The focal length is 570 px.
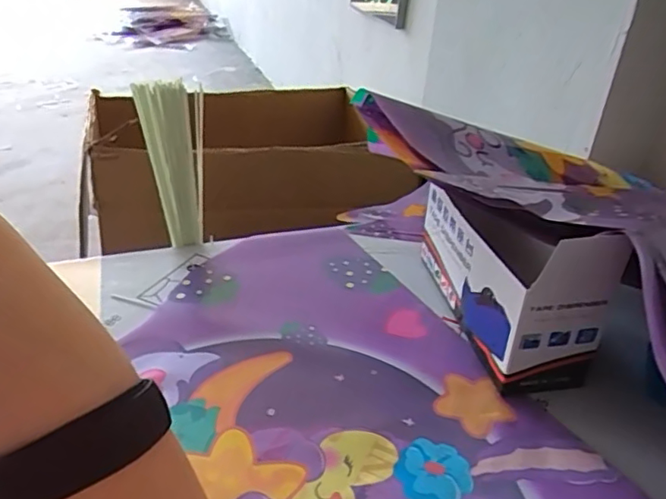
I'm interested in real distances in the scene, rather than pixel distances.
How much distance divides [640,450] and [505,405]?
0.11m

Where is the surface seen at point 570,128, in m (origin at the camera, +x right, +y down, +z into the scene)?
(0.497, -0.253, 1.189)

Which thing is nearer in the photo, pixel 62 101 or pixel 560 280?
pixel 560 280

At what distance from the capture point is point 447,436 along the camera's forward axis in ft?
1.40

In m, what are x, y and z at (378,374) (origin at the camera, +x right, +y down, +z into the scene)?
(0.038, 0.105, 0.477)

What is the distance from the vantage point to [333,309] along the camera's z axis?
0.55 metres

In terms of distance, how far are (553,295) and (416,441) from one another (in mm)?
146

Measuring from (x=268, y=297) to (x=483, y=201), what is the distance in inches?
8.87

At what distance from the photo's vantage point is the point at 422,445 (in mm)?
417

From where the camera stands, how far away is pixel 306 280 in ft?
1.94

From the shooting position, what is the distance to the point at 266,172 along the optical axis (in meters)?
1.02

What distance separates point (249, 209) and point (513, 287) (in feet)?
2.27

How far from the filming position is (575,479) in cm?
39.4

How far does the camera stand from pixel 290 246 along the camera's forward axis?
647 millimetres

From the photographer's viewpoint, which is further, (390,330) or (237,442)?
(390,330)

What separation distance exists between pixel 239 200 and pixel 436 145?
0.55 meters

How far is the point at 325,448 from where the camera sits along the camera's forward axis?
0.41 m

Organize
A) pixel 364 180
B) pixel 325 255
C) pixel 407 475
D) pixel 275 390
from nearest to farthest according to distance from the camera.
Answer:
pixel 407 475
pixel 275 390
pixel 325 255
pixel 364 180

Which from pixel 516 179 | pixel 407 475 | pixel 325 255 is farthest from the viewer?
pixel 325 255

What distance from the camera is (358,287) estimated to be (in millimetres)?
586

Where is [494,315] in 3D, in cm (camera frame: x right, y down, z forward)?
(13.0, 5.3, 45.8)

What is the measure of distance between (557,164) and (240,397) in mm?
411

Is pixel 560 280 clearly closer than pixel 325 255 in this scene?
Yes
